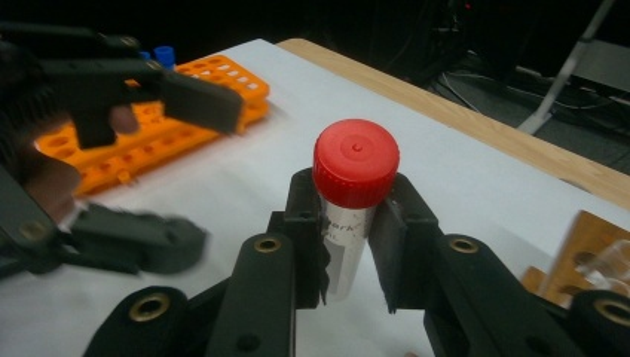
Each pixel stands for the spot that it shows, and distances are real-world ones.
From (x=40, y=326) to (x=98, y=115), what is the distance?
0.609ft

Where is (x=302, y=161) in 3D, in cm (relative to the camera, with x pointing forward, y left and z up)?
(36.7, 1.4, 1.9)

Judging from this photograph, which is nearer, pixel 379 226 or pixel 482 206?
pixel 379 226

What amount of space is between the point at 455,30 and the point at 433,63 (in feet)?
0.684

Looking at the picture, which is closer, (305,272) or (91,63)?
(305,272)

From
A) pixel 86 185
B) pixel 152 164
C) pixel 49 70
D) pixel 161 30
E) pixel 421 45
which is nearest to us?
pixel 49 70

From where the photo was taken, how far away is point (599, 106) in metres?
1.605

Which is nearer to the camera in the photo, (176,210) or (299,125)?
(176,210)

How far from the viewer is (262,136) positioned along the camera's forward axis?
39.8 cm

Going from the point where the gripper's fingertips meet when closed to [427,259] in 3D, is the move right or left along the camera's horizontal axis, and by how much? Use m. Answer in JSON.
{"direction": "right", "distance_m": 0.017}

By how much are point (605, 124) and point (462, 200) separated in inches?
68.25

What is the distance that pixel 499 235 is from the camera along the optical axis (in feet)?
0.975

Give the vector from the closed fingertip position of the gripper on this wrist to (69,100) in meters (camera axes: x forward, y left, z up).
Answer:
(0.026, 0.115, 0.040)

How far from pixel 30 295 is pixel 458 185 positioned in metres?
0.394

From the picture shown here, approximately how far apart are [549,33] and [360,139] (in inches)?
80.54

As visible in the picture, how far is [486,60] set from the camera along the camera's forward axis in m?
1.715

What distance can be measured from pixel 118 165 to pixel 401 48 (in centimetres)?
144.5

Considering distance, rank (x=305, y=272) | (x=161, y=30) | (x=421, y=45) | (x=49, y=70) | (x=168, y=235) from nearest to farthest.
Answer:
(x=305, y=272) < (x=168, y=235) < (x=49, y=70) < (x=161, y=30) < (x=421, y=45)

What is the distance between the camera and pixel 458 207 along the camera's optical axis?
0.321m

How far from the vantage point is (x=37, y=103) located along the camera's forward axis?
0.437 feet

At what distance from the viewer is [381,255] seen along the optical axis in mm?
87

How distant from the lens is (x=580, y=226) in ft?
0.656

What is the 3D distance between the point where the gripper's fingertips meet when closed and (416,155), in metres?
0.289

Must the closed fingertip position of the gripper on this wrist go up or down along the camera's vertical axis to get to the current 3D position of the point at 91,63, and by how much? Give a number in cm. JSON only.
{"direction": "up", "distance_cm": 5.9}

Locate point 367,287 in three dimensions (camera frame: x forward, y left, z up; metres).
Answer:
(0.258, -0.043, -0.088)

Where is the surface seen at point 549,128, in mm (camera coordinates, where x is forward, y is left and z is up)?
(1496, -1095, 230)

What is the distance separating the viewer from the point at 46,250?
0.316 ft
